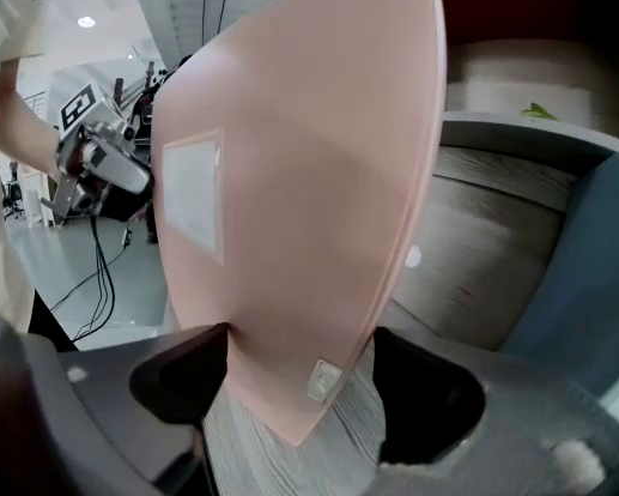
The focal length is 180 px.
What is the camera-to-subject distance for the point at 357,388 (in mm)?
205

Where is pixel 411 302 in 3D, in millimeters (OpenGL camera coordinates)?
(220, -118, -358)

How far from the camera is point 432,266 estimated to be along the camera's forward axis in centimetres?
31.3

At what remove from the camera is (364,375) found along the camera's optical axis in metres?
0.224

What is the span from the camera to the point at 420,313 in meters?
0.337

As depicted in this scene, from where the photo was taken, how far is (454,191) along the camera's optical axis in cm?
25.9

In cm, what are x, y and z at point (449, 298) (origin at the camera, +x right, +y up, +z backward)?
(25.9, -9.5, -28.5)

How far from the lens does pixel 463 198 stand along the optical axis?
24.7cm

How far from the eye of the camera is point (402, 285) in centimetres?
37.5

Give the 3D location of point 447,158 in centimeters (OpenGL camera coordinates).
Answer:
(23.5, 14.7, -24.6)

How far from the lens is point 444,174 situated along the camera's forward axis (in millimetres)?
261

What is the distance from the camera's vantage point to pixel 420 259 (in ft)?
1.102
